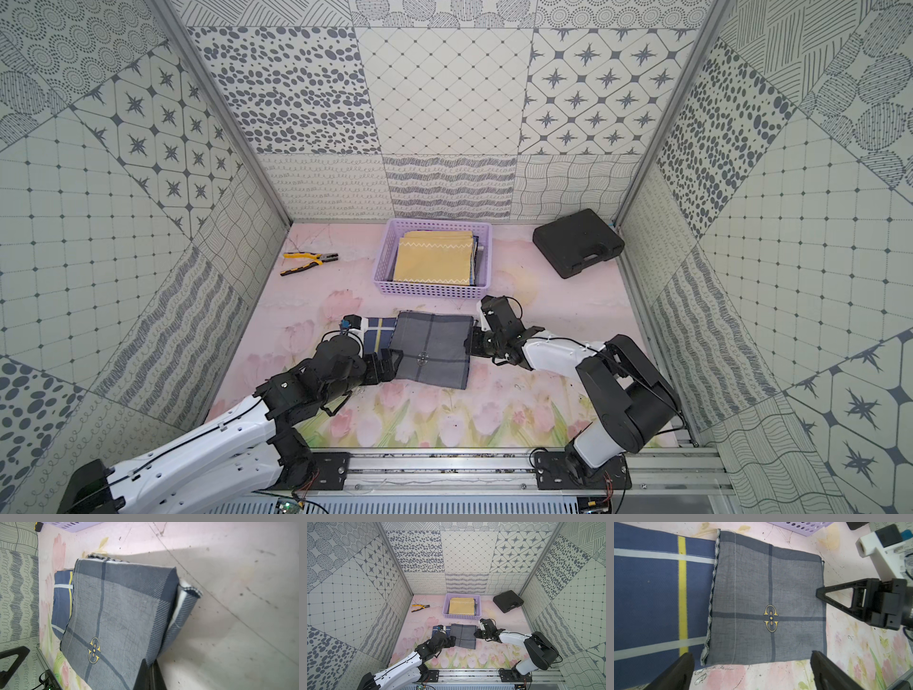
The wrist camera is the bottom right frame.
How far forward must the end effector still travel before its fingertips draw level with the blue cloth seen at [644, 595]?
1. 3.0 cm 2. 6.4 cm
2

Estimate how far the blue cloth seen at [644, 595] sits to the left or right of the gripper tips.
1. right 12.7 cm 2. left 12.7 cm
2

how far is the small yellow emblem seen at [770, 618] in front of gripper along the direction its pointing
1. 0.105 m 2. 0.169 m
1

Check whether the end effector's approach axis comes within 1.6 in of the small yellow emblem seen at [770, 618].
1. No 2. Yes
1

